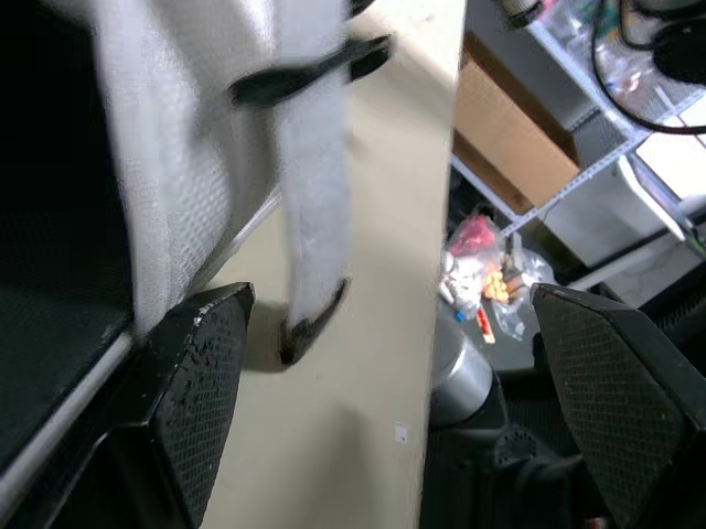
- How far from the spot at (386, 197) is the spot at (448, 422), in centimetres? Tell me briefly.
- The 3D distance between the spot at (448, 422) and the spot at (386, 197) comes to 21.0 centimetres.
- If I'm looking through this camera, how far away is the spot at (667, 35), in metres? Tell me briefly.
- The depth of the spot at (667, 35) is 0.273 metres.
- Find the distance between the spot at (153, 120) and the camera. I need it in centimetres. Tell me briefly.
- In this image, the depth of the spot at (153, 120) is roughly 6.3 centimetres.
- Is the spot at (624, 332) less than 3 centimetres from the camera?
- no
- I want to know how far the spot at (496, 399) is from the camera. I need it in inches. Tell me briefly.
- The z-distance from the camera to the spot at (496, 399) is 12.6 inches.
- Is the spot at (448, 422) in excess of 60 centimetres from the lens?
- no
